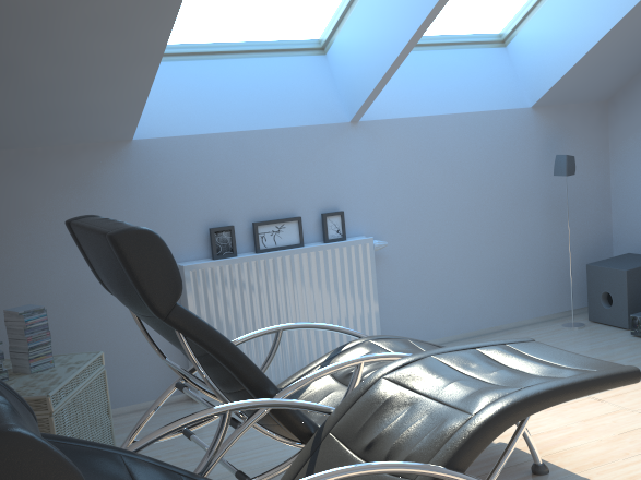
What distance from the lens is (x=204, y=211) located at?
5.61 metres

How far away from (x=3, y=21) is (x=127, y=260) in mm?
1486

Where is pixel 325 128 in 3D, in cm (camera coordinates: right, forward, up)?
(4, 589, 67)

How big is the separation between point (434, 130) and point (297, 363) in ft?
5.69

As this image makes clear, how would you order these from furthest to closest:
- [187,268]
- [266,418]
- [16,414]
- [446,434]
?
[187,268]
[266,418]
[446,434]
[16,414]

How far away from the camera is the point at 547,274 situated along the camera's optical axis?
6.71m

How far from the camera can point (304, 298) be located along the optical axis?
227 inches

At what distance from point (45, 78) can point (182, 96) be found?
3.72ft

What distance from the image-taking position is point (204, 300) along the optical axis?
217 inches

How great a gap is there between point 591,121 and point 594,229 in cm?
77

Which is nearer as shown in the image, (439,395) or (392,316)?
(439,395)

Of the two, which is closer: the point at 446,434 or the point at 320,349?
the point at 446,434

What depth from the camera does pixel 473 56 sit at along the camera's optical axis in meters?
6.56

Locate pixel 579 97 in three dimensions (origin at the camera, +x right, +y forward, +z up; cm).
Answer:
(179, 661, 99)

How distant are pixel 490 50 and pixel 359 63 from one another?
1328mm

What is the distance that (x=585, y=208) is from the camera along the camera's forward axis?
6811 mm

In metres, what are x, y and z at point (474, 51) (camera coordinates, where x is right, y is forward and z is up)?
(1.05, 6.58, 1.28)

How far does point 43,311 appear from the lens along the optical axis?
4545 mm

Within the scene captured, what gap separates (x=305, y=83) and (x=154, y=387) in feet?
6.64

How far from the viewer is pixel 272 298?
18.7 ft

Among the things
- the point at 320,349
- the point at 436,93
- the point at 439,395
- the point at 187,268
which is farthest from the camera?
the point at 436,93

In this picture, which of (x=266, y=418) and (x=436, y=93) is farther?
(x=436, y=93)

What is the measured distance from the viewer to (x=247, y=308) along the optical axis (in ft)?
18.5
